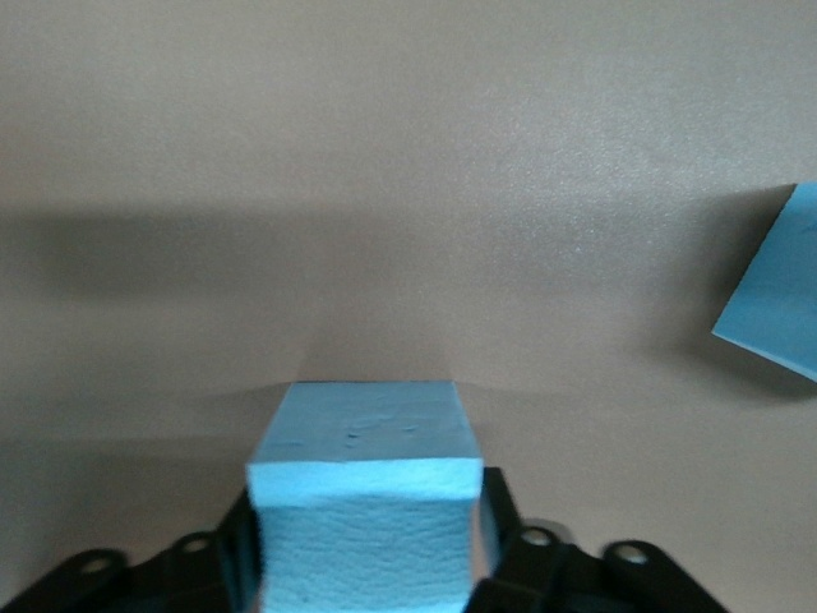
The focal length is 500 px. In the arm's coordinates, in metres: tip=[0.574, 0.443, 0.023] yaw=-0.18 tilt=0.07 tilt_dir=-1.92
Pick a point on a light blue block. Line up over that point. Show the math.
Light blue block: at (364, 471)
Going straight down, the gripper lands at: (378, 488)
Offset right in the picture ≈ -0.002 m
Offset up in the picture ≈ 0.025 m
Picture right, in the arm's axes = (cos(yaw), sin(yaw)) = (cos(-0.18), sin(-0.18)) = (0.984, -0.179)
Picture up, in the arm's axes = (-sin(yaw), cos(yaw)) = (0.179, 0.984)
Move = offset right × picture right + offset up × picture up = -0.002 × (0.984, -0.179) + 0.025 × (0.179, 0.984) = (0.003, 0.025) m
Goal = tip + move = (0.574, 0.443) + (0.003, 0.025) = (0.577, 0.468) m
Length of the move = √(0.003² + 0.025²) = 0.025 m
Lined up already (within 0.02 m)? 0.025 ≥ 0.02, so no
